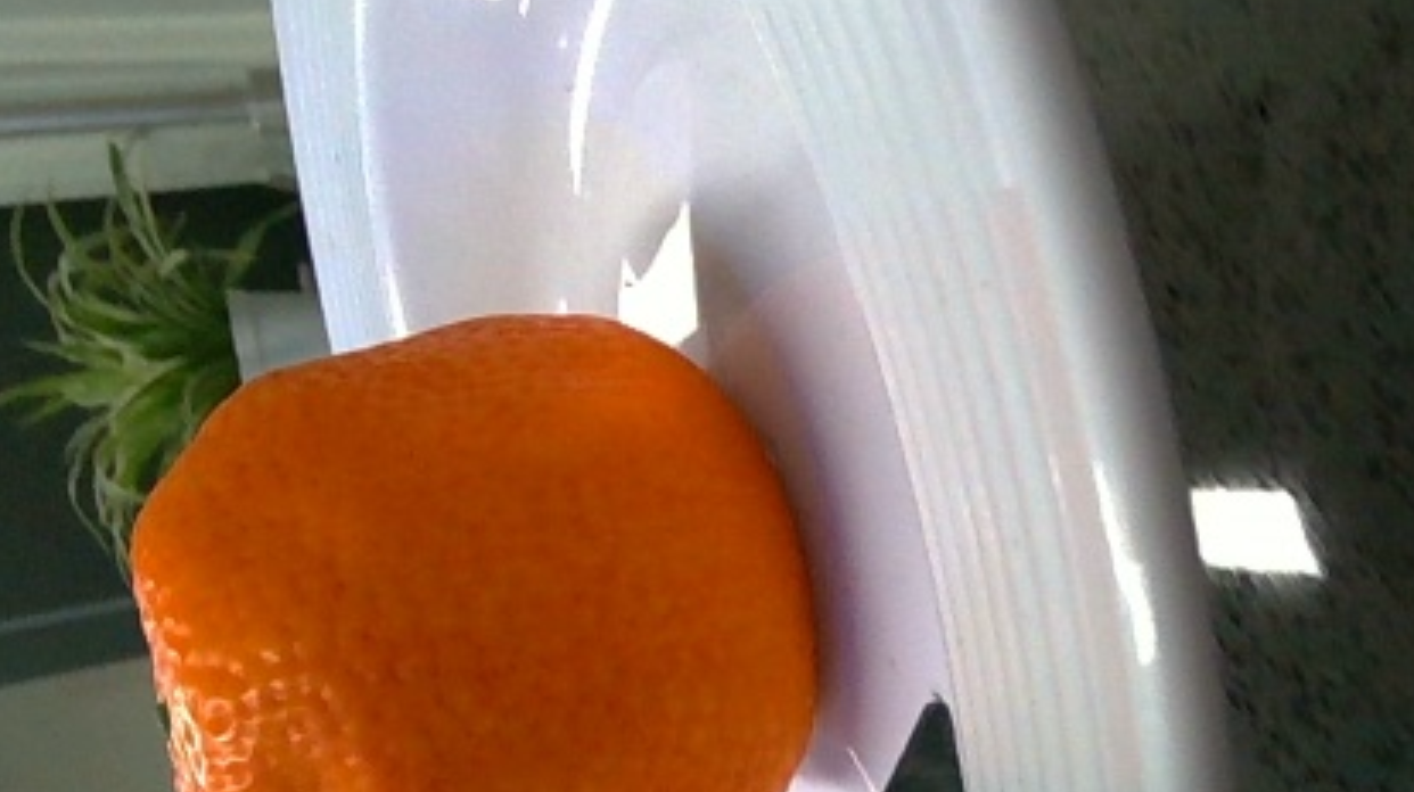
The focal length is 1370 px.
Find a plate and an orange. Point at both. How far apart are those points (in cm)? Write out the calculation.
Plate: pixel (674, 39), depth ≈ 15.5 cm
Orange: pixel (469, 578), depth ≈ 13.1 cm
Offset across the image ≈ 6.1 cm
Depth offset = 15.5 - 13.1 = 2.4 cm
Straight-line distance = sqrt(offset across the image^2 + depth offset^2) = sqrt(6.1^2 + 2.4^2) = 6.6 cm
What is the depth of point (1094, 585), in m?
0.06
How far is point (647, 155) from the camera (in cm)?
16.9
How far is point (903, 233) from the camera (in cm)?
7.1
